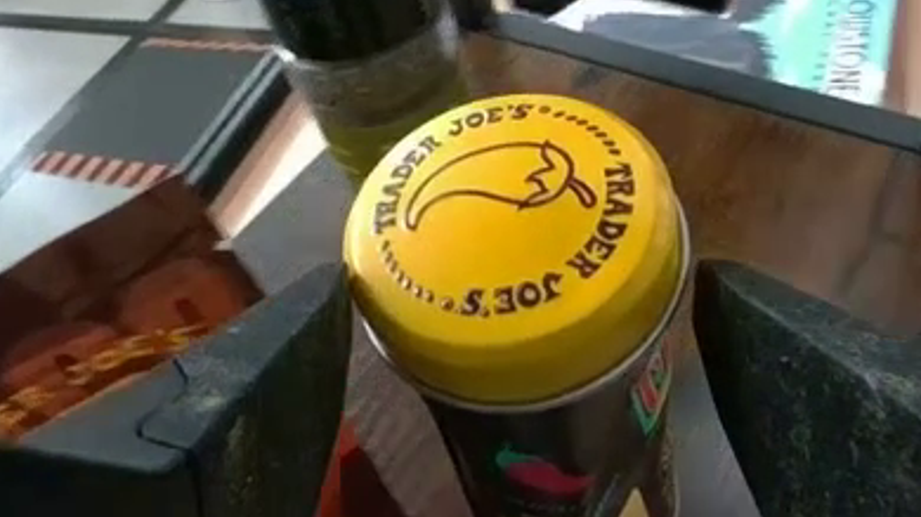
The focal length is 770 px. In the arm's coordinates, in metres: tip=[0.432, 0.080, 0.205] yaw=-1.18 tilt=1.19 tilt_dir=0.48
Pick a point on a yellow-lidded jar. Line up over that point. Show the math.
Yellow-lidded jar: pixel (520, 256)
Going straight down, the gripper lands at: (528, 295)
Gap right in the picture ≈ 0.001 m
Gap up in the picture ≈ -0.004 m
Picture right, in the arm's axes = (cos(yaw), sin(yaw)) = (cos(-1.18), sin(-1.18)) = (0.381, -0.925)
Picture up, in the arm's axes = (-sin(yaw), cos(yaw)) = (0.925, 0.381)
Move = gap right * picture right + gap up * picture up = 0.001 * (0.381, -0.925) + (-0.004) * (0.925, 0.381) = (-0.003, -0.002) m
New position = tip + move = (0.432, 0.080) + (-0.003, -0.002) = (0.429, 0.078) m
Length of the move = sqrt((-0.003)^2 + (-0.002)^2) = 0.004 m
Lined up before the move (within 0.02 m)? 0.004 < 0.02, so yes
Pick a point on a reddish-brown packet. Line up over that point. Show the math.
Reddish-brown packet: pixel (53, 331)
Going straight down, the gripper lands at: (528, 295)
Gap right in the picture ≈ -0.069 m
Gap up in the picture ≈ -0.002 m
Picture right, in the arm's axes = (cos(yaw), sin(yaw)) = (cos(-1.18), sin(-1.18)) = (0.381, -0.925)
Picture up, in the arm's axes = (-sin(yaw), cos(yaw)) = (0.925, 0.381)
Move = gap right * picture right + gap up * picture up = -0.069 * (0.381, -0.925) + (-0.002) * (0.925, 0.381) = (-0.028, 0.063) m
New position = tip + move = (0.432, 0.080) + (-0.028, 0.063) = (0.404, 0.143) m
Length of the move = sqrt((-0.028)^2 + 0.063^2) = 0.069 m
Lined up before the move (within 0.02 m)? 0.069 >= 0.02, so no
